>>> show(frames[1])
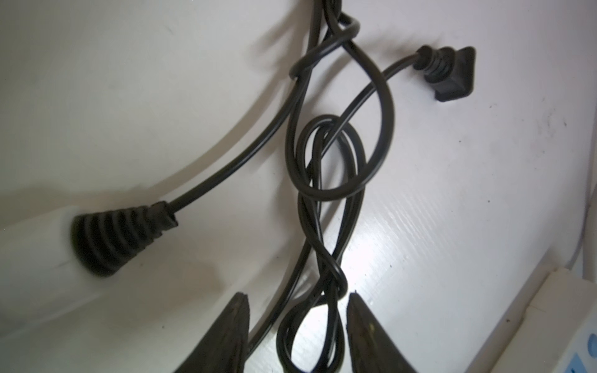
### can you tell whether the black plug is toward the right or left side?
right

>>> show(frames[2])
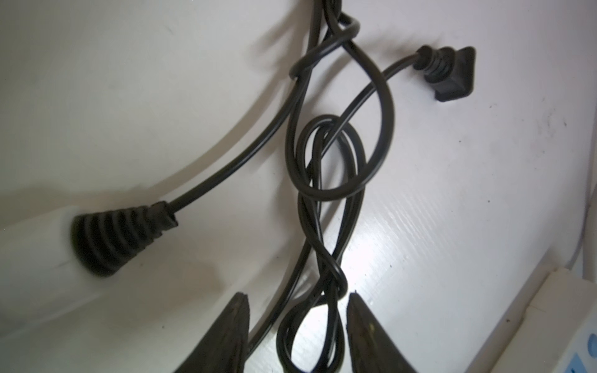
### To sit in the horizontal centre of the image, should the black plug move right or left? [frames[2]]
left

